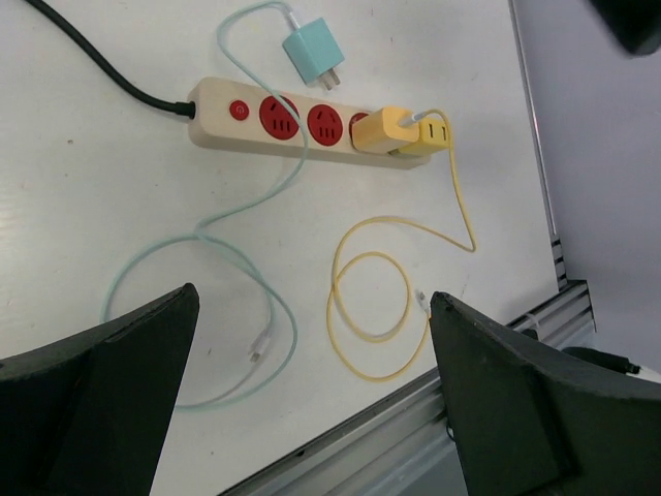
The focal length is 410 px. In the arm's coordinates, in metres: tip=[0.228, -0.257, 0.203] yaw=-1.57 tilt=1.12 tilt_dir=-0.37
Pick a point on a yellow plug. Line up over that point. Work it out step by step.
Yellow plug: pixel (377, 133)
Going straight down, the gripper lands at: (170, 297)
Gap right in the picture ≈ 0.140 m
Gap up in the picture ≈ 0.138 m
Picture right, in the arm's axes = (cos(yaw), sin(yaw)) = (cos(-1.57), sin(-1.57)) = (0.001, -1.000)
Picture up, in the arm's axes = (-sin(yaw), cos(yaw)) = (1.000, 0.001)
Move = gap right × picture right + gap up × picture up = 0.140 × (0.001, -1.000) + 0.138 × (1.000, 0.001) = (0.138, -0.140) m
Goal = tip + move = (0.228, -0.257) + (0.138, -0.140) = (0.366, -0.397) m
Length of the move = √(0.138² + (-0.140)²) = 0.197 m
Already lined up (within 0.02 m)? 0.197 ≥ 0.02, so no
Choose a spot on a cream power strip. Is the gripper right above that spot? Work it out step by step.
Cream power strip: pixel (240, 118)
Going straight down, the gripper lands at: (170, 297)
Gap right in the picture ≈ 0.034 m
Gap up in the picture ≈ 0.136 m
Picture right, in the arm's axes = (cos(yaw), sin(yaw)) = (cos(-1.57), sin(-1.57)) = (0.001, -1.000)
Picture up, in the arm's axes = (-sin(yaw), cos(yaw)) = (1.000, 0.001)
Move = gap right × picture right + gap up × picture up = 0.034 × (0.001, -1.000) + 0.136 × (1.000, 0.001) = (0.136, -0.034) m
Goal = tip + move = (0.228, -0.257) + (0.136, -0.034) = (0.364, -0.291) m
Length of the move = √(0.136² + (-0.034)²) = 0.140 m
Lined up (within 0.02 m)? 0.140 ≥ 0.02, so no
